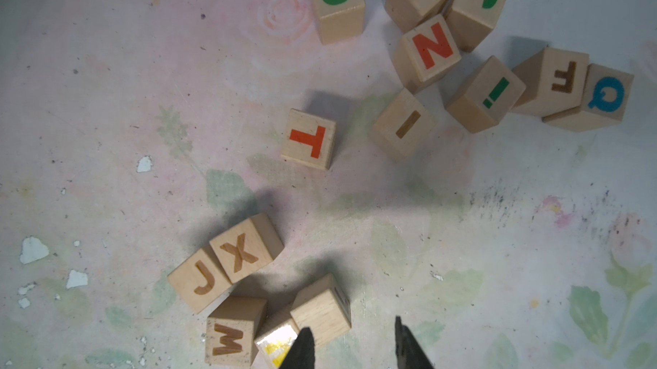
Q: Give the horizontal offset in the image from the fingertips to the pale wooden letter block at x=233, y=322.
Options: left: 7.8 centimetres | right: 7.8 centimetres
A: left: 7.8 centimetres
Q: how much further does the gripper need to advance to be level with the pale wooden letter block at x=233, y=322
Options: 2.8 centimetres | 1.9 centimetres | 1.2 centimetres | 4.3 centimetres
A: 4.3 centimetres
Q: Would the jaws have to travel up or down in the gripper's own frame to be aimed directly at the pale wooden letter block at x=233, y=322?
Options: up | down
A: down
